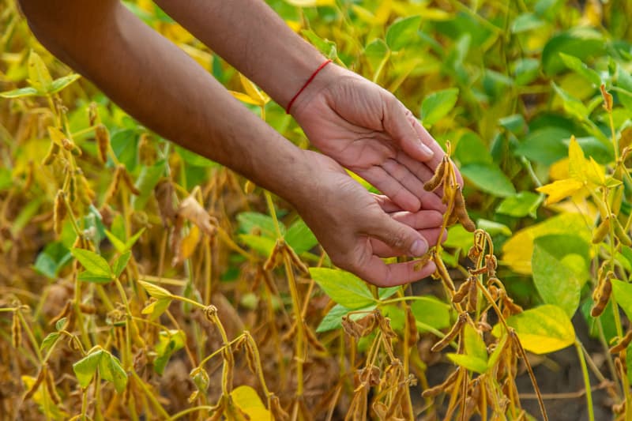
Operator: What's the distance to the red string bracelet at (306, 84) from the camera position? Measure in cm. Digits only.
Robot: 120.5
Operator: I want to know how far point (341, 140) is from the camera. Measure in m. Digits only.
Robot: 1.216
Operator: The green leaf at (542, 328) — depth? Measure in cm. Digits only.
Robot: 107.0
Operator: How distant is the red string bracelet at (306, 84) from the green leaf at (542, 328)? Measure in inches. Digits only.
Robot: 12.8
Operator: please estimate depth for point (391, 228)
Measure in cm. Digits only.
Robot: 111.7
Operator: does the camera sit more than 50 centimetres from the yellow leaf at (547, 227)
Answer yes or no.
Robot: yes
